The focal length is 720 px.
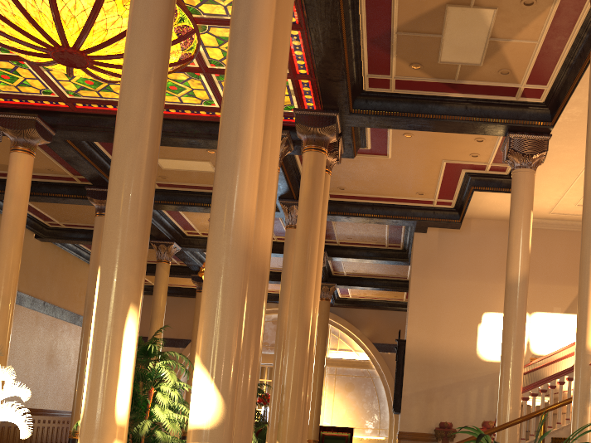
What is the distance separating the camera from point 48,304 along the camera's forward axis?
21536 millimetres

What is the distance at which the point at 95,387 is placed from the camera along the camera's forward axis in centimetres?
555

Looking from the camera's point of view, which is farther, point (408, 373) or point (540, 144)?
point (408, 373)

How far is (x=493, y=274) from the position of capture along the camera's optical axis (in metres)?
16.1

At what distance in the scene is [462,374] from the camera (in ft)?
51.1

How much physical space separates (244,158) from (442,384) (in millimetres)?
11062

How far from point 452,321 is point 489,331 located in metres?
0.86

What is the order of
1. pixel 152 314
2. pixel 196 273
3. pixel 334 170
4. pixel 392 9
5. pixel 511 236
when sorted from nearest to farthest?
pixel 392 9 < pixel 511 236 < pixel 334 170 < pixel 152 314 < pixel 196 273

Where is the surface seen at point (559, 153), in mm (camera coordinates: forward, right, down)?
(12534, 4554, -1213)

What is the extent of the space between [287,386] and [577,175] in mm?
7062

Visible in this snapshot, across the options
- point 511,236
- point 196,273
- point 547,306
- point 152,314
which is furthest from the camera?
point 196,273

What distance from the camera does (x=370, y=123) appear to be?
1127cm

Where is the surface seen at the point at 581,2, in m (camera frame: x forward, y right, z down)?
(8.32, 3.16, -2.43)

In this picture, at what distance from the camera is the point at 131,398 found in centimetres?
570

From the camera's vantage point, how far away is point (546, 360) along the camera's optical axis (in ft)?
42.7

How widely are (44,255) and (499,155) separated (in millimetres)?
13787

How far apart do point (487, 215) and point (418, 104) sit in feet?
19.8

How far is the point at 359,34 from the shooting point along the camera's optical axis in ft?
31.3

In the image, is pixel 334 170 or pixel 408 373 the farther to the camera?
pixel 408 373

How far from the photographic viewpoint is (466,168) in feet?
44.0

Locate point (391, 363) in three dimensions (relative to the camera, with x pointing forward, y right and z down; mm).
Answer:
(26765, 3659, 5312)

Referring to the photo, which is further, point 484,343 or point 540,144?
point 484,343

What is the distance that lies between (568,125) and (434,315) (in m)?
5.90
